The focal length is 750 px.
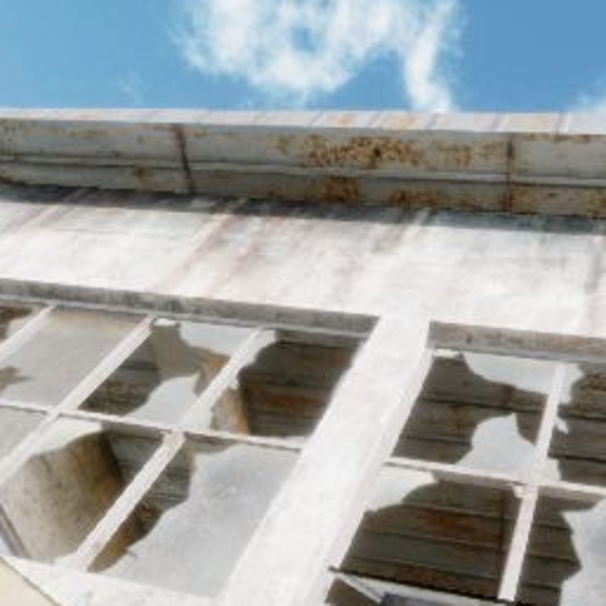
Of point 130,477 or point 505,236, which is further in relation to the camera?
point 130,477

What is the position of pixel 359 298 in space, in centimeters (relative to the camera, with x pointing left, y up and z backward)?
(-44, 0, -576)

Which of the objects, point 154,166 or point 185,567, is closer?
point 154,166

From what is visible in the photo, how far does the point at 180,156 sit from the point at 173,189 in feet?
1.19

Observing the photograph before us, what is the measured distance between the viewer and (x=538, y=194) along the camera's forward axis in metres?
6.73

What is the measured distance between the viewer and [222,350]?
701 centimetres

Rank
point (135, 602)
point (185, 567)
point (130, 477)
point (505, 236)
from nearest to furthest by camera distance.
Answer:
point (135, 602) → point (505, 236) → point (130, 477) → point (185, 567)

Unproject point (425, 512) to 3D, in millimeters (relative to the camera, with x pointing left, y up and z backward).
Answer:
(-1537, -2621, -9074)

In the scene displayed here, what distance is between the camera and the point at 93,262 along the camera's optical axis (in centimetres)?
684

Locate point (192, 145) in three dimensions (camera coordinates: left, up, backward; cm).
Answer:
(98, 138, -779)

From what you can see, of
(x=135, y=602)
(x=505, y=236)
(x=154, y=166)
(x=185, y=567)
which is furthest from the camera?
(x=185, y=567)

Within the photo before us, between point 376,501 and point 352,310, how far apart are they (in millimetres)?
4422

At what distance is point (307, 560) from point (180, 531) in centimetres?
800

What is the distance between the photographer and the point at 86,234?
7.38 metres

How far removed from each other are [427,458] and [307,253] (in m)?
3.33

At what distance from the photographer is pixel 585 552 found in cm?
845

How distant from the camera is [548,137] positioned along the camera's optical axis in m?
6.49

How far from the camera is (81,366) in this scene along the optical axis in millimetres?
9908

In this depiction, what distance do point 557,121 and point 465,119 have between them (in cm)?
79

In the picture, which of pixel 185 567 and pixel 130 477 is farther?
pixel 185 567

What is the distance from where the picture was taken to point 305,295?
5894mm

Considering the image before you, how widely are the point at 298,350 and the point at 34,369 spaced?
10.2 feet

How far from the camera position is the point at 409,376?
4.99 m
